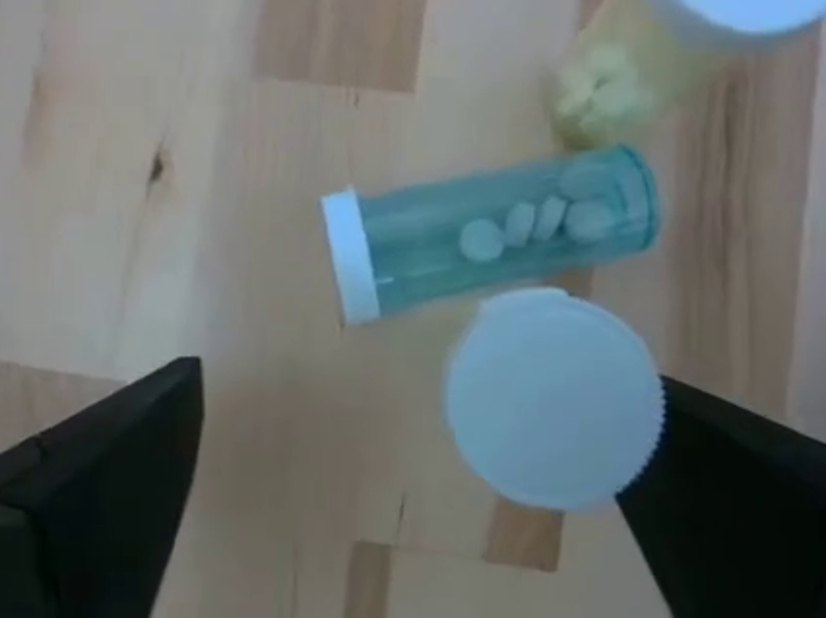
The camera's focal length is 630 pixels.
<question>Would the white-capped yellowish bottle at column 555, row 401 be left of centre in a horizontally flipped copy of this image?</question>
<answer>Yes</answer>
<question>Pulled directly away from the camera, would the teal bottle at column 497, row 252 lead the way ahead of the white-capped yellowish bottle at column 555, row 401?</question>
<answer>Yes</answer>
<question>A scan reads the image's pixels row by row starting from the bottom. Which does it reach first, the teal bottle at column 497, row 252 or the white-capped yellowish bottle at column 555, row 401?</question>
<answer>The white-capped yellowish bottle</answer>
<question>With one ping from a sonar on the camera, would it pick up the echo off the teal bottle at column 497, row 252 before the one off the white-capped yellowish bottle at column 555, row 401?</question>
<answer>No</answer>
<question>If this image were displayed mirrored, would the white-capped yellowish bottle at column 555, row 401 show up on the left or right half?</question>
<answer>Left</answer>
